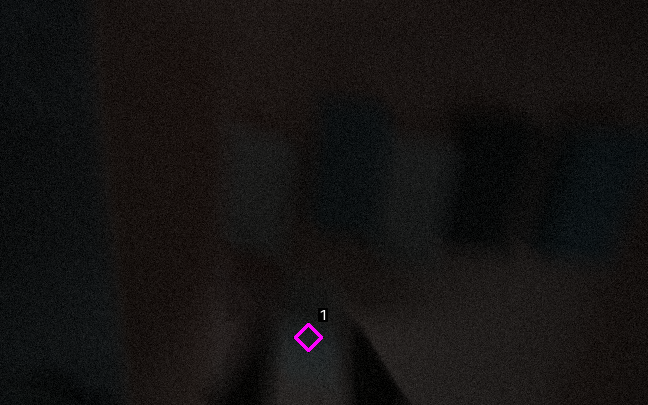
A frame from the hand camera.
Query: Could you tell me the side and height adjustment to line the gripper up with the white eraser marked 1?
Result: left by 2 millimeters / down by 4 millimeters
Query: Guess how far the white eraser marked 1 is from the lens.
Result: approx. 98 millimeters
